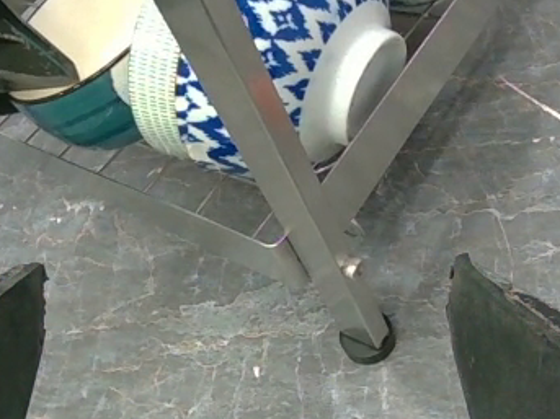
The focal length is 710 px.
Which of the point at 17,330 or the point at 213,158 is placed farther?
the point at 213,158

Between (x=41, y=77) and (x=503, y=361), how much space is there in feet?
0.886

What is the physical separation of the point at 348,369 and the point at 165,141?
0.124 meters

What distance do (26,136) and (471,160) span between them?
0.324 m

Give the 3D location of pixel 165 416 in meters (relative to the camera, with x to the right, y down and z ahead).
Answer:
(-0.052, 0.094, 0.321)

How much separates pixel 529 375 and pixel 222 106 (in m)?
0.127

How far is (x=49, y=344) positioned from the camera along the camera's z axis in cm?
37.5

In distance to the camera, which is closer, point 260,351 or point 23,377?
point 23,377

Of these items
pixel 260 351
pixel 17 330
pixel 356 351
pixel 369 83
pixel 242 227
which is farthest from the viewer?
pixel 242 227

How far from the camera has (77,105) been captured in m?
0.314

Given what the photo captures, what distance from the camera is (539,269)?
0.977 feet

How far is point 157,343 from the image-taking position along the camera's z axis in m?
0.348

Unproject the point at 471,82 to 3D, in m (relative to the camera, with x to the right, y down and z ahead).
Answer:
(0.101, -0.068, 0.378)

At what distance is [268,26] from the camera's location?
0.820 ft

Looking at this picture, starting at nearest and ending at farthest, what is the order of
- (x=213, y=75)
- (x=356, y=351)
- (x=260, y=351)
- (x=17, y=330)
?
(x=17, y=330) → (x=213, y=75) → (x=356, y=351) → (x=260, y=351)

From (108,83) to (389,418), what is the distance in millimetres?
182

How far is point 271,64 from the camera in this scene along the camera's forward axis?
0.829ft

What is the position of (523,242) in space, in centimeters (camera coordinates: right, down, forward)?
(10.5, 1.4, 30.9)

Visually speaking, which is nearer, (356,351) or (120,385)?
(356,351)

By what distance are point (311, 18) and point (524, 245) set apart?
0.137m

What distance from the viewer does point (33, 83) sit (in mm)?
328

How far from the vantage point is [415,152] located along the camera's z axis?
36.2cm

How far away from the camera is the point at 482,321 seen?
0.419 feet
